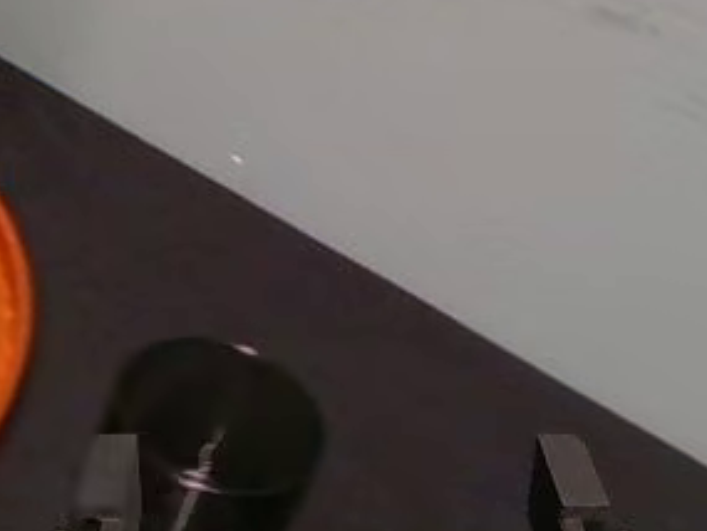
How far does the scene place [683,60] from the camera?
16.58 inches

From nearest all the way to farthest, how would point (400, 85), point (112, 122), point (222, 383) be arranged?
point (222, 383), point (400, 85), point (112, 122)

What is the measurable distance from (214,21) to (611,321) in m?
0.249

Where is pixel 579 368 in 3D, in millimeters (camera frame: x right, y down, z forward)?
(110, 49, 492)

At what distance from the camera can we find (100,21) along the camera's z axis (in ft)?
1.723

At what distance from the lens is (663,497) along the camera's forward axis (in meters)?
0.438

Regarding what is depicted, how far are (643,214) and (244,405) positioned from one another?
22.1cm

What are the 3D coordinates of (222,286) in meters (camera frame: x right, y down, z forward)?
(-0.060, 0.009, 0.445)

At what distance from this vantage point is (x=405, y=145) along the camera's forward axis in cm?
48.3

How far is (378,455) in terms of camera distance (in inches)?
15.40

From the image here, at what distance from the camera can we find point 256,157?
0.519 m

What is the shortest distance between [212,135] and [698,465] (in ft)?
0.955

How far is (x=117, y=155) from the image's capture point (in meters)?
0.505

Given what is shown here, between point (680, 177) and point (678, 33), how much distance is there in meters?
0.064

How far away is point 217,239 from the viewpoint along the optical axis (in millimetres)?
475

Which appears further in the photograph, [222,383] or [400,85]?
[400,85]

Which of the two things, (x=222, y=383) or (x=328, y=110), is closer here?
(x=222, y=383)

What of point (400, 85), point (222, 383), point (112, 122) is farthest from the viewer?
point (112, 122)

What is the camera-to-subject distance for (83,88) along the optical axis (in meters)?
0.546

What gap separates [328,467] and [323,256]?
0.147 m

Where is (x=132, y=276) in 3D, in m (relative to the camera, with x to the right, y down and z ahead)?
(-0.097, 0.004, 0.426)

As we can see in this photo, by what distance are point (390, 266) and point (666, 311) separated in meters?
0.135
